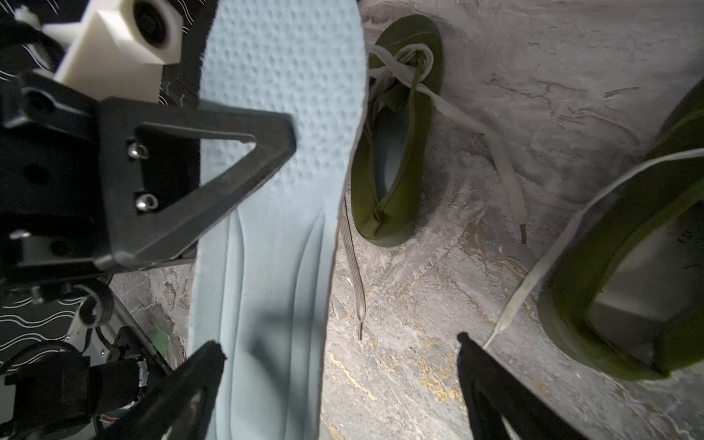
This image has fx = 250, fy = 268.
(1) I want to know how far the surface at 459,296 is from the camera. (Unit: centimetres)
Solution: Approximately 24.2 centimetres.
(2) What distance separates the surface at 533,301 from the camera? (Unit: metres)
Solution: Approximately 0.218 metres.
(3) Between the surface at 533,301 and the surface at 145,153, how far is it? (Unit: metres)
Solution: Approximately 0.296 metres.
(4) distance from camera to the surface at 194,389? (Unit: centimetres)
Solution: Approximately 7.9 centimetres.
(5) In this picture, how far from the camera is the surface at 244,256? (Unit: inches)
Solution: Approximately 4.9 inches.
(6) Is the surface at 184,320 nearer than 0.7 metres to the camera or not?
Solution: Yes.
